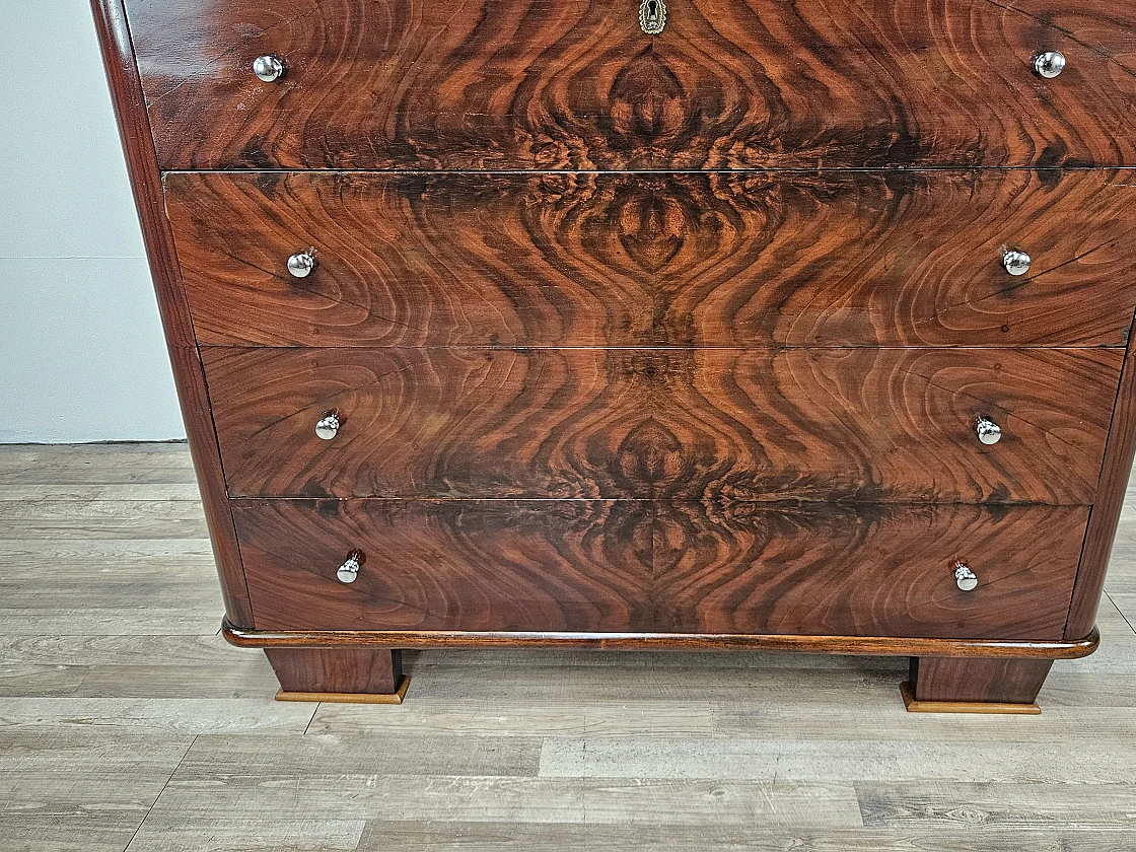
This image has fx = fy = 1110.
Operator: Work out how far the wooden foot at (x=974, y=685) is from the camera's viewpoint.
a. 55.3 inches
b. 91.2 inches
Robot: a.
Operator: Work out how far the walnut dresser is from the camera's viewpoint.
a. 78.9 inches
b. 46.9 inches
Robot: b.
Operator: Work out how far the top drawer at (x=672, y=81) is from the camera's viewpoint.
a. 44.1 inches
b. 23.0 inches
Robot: a.
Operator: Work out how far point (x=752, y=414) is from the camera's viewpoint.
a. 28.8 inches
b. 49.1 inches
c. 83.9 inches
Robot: b.
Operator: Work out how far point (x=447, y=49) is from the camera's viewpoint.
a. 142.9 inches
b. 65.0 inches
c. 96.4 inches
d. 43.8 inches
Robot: d.
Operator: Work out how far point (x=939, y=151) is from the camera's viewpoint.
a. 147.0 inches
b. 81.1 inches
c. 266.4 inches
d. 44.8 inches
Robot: d.
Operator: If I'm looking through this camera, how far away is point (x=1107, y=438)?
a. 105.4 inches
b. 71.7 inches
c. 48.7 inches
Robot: c.
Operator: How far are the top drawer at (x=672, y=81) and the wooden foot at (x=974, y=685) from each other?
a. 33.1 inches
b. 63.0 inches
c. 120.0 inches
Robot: a.
